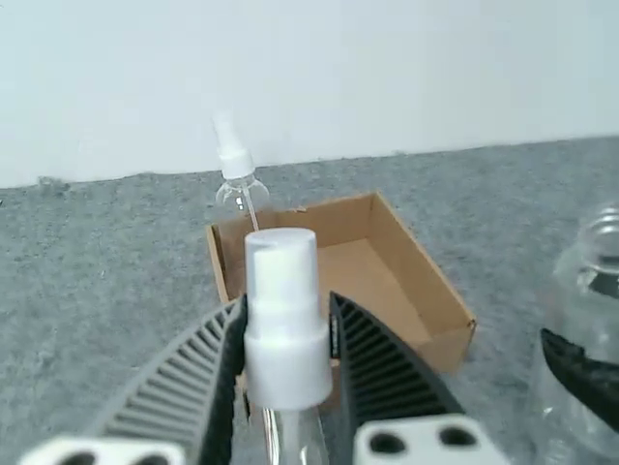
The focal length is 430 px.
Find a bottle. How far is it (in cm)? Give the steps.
Pixel: (286, 333)
Edge pixels: (245, 348), (329, 345)
Apparent size = sqrt((329 - 245)^2 + (348 - 345)^2) = 84 px
True size: about 2.3 cm
Distance = focal length * true size / apparent size = 430 * 2.3 / 84 = 11.8 cm
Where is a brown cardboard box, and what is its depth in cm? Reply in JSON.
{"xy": [372, 262], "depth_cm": 41.4}
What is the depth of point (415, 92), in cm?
54.7
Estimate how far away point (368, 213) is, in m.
0.424
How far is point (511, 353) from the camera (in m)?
0.360
